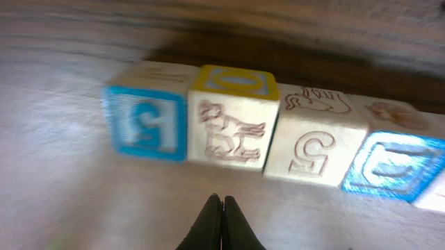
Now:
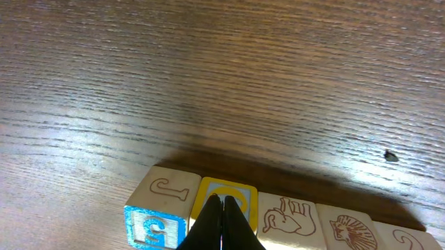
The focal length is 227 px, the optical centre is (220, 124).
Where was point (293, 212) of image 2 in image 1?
[320, 97]
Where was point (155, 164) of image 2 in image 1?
[143, 59]
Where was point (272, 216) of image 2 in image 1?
[295, 98]
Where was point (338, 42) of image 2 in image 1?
out of view
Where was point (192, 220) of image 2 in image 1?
[192, 96]
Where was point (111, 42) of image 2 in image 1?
out of view
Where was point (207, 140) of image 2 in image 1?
[206, 12]
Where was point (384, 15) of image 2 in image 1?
out of view
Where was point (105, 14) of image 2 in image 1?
out of view
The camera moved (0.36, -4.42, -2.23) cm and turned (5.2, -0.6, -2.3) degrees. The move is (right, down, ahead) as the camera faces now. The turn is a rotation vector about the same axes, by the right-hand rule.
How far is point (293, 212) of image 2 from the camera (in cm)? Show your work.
Match in image 1: (320, 97)
Lens distortion: small
Without the rotation = (320, 97) rotated by (-5.2, 0.6, 2.3) degrees = (323, 122)
Disparity in y = 122 - 212 = -90 px
Pixels from centre = 122 - 124 = -2 px
Depth = (focal length × move down - pixels from centre × move ahead) / disparity = (227 × (-4.42) - (-2) × (-2.23)) / (-90) = (-1003.34 - 4.46) / (-90) = -1007.8 / (-90) = 11.2 cm
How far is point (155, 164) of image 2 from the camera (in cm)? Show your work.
Match in image 1: (143, 59)
Lens distortion: small
Without the rotation = (143, 59) rotated by (-5.2, 0.6, 2.3) degrees = (149, 78)
Disparity in y = 78 - 164 = -86 px
Pixels from centre = 78 - 124 = -46 px
Depth = (focal length × move down - pixels from centre × move ahead) / disparity = (227 × (-4.42) - (-46) × (-2.23)) / (-86) = (-1003.34 - 102.58) / (-86) = -1105.92 / (-86) = 12.9 cm
